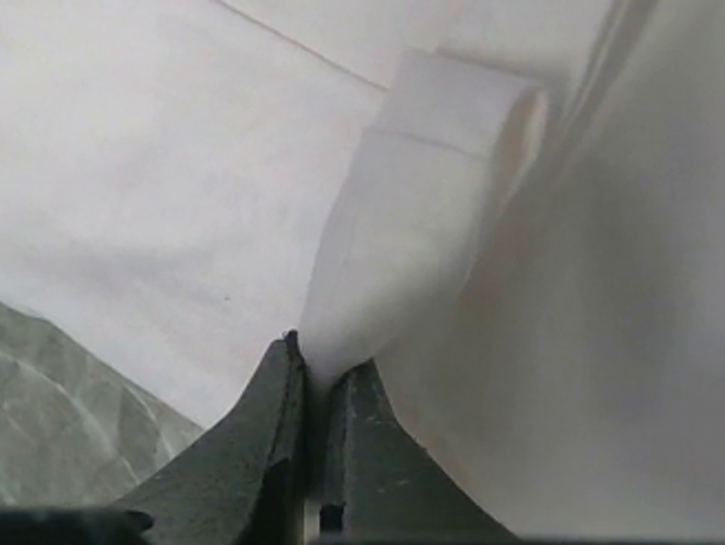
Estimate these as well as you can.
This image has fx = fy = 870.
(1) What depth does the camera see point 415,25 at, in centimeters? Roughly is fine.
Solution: 18 centimeters.
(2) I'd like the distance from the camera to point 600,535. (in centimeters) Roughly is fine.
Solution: 18 centimeters.
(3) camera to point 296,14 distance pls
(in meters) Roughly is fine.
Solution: 0.19 meters.
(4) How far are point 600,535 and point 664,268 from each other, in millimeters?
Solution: 56 millimeters.
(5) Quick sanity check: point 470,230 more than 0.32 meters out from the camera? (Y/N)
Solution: N.
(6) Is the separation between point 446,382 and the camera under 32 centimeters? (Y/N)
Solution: Y.
